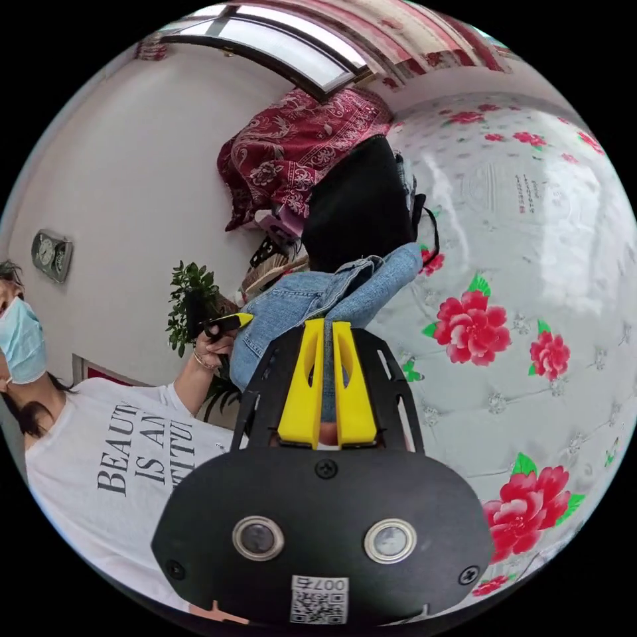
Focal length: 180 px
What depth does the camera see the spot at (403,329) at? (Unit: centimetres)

approx. 38.4 cm

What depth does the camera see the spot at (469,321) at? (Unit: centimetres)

approx. 28.6 cm

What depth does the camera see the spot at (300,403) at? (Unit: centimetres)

approx. 7.0 cm

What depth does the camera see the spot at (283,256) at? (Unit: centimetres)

approx. 93.2 cm

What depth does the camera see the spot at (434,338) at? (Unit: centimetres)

approx. 32.9 cm

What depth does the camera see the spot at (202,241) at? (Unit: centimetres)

approx. 103.2 cm

